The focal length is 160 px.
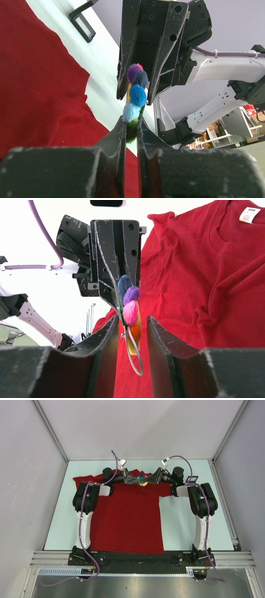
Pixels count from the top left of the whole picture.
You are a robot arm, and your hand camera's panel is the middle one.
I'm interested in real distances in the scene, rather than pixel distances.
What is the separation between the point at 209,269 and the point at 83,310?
772 mm

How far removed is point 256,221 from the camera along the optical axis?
0.232 meters

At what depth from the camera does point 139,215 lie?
666 mm

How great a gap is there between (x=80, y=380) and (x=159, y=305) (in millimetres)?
308

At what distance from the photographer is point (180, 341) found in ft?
0.286

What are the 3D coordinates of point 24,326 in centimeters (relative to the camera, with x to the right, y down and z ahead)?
(-31.2, 7.6, 45.3)

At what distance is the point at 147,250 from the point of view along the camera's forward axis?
0.525 metres

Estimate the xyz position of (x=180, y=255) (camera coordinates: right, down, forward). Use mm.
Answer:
(100, -98, 352)

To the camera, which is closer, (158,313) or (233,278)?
(233,278)

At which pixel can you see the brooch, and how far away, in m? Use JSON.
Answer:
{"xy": [130, 311], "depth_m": 0.124}

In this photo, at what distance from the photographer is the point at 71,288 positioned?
0.350 metres

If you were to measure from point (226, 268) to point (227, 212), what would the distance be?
0.126 meters

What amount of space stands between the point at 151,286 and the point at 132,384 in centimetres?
23.2

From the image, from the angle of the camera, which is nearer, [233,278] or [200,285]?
[233,278]

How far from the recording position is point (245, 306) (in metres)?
0.202

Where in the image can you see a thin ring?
[137, 364]

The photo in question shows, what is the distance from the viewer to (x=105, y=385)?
0.075 meters

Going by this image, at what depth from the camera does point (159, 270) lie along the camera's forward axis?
0.416m

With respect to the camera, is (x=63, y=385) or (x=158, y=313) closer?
(x=63, y=385)
